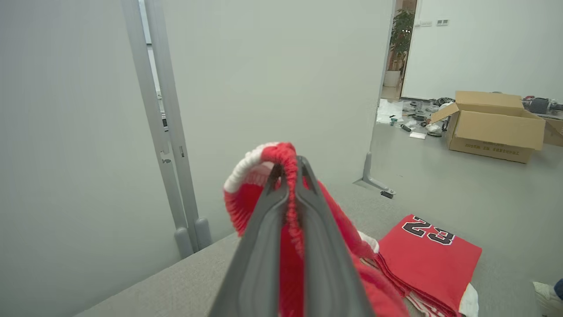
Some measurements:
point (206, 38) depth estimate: 56 cm.
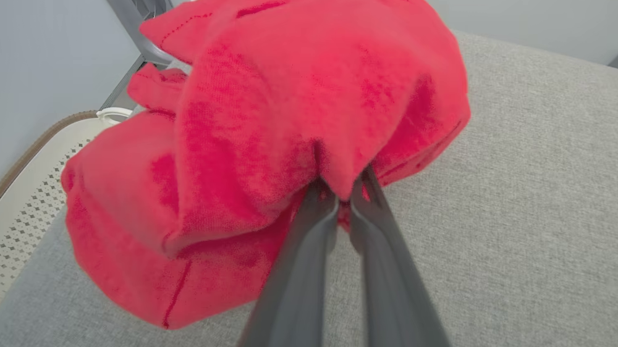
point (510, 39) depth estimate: 51 cm.
